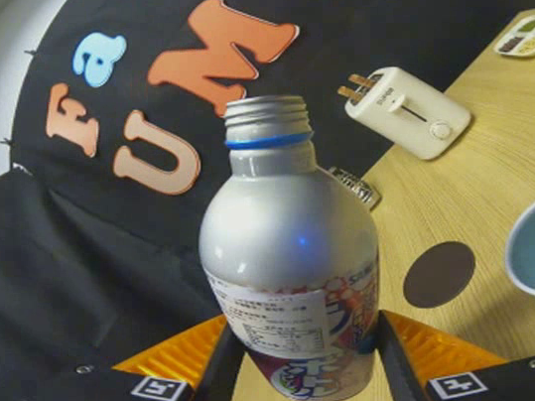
<question>How broad is the bottle at pixel (291, 259), in centimeters?</question>
<answer>About 6.1 cm.</answer>
<question>What's the spatial distance between the bottle at pixel (291, 259) and the toaster at pixel (408, 111), in centimeters?</question>
<answer>About 40.0 cm.</answer>
<question>What's the range from the camera to the bottle at pixel (291, 259), in centimeters?</question>
<answer>About 9.5 cm.</answer>
<question>please estimate depth for the toaster at pixel (408, 111)
I need it in centimeters.</question>
<answer>About 42.3 cm.</answer>
